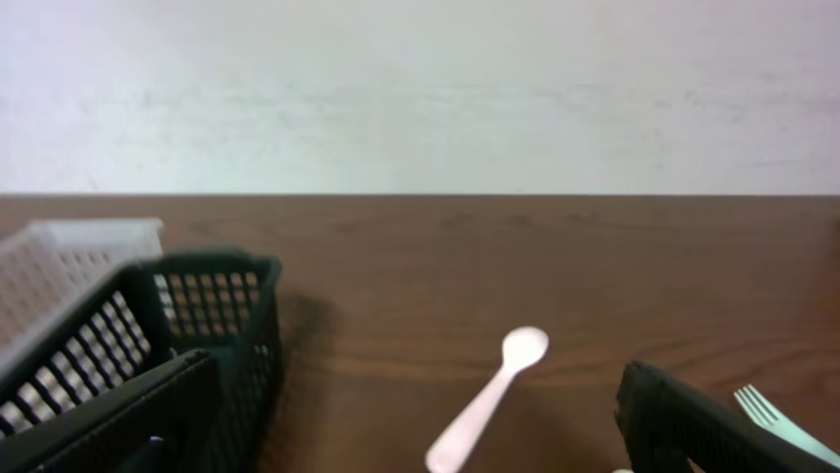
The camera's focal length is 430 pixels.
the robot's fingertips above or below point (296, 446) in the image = above
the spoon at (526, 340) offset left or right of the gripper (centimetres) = right: 9.2
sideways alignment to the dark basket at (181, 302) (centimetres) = left: 19.3
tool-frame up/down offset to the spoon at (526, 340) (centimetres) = down: 16.0
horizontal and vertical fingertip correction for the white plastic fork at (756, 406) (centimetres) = right: 23.8, then down: 16.1
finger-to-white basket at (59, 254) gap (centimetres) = 42.9
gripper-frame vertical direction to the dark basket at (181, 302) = down
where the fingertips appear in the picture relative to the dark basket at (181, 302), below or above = below
